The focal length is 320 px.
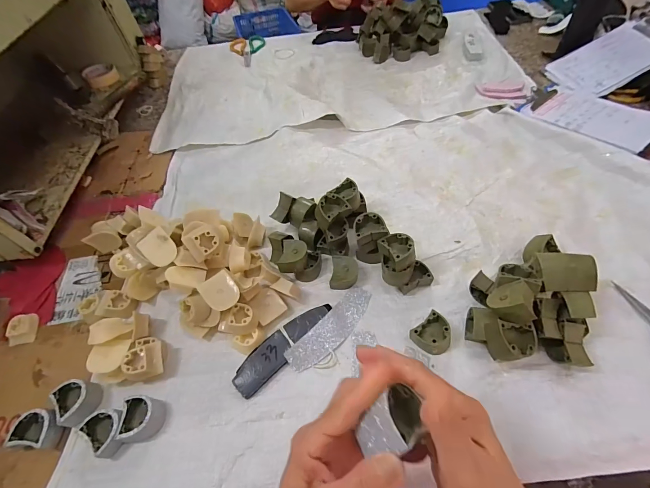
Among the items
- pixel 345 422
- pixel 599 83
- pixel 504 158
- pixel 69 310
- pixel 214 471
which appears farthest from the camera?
pixel 599 83

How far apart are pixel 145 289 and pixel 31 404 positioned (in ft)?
0.64

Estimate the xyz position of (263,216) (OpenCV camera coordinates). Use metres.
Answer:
(-0.108, -0.049, 0.563)

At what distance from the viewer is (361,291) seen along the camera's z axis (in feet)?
1.54

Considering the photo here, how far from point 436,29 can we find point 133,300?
3.146 feet

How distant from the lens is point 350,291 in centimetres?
47.1

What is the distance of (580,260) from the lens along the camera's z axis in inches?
14.42

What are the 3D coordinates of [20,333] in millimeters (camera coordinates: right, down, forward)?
(-453, 133, 475)

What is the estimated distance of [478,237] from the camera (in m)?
0.49

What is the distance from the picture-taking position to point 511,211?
1.720 ft

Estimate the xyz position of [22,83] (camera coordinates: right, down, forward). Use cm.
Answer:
(-72.6, -38.5, 76.5)

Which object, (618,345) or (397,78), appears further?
(397,78)

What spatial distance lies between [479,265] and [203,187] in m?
0.52

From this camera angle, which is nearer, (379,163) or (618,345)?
(618,345)

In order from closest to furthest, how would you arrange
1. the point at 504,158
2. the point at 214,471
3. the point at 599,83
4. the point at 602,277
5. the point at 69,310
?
1. the point at 214,471
2. the point at 602,277
3. the point at 69,310
4. the point at 504,158
5. the point at 599,83

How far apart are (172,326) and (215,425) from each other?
15.8 centimetres

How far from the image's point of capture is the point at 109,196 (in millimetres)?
645

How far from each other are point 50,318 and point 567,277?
0.72 meters

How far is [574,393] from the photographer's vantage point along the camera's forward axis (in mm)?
358

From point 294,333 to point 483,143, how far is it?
50.0 centimetres

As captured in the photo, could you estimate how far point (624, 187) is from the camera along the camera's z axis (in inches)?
19.77

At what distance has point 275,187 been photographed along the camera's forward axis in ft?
1.95
